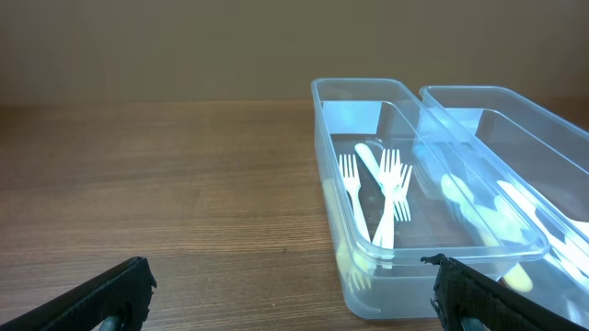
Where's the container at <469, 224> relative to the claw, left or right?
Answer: right
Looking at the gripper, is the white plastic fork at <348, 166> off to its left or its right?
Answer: right
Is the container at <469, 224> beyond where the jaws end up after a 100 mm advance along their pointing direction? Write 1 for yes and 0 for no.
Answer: 1
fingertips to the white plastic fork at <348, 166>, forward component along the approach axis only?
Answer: roughly 30.9 cm
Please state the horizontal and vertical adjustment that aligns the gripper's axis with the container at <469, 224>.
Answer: right: 19.1 cm, down: 12.8 cm
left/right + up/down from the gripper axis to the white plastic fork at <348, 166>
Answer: right: 7.5 cm, down: 11.5 cm
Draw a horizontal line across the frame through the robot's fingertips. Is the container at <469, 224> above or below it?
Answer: above
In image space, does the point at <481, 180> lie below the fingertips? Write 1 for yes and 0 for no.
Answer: 0
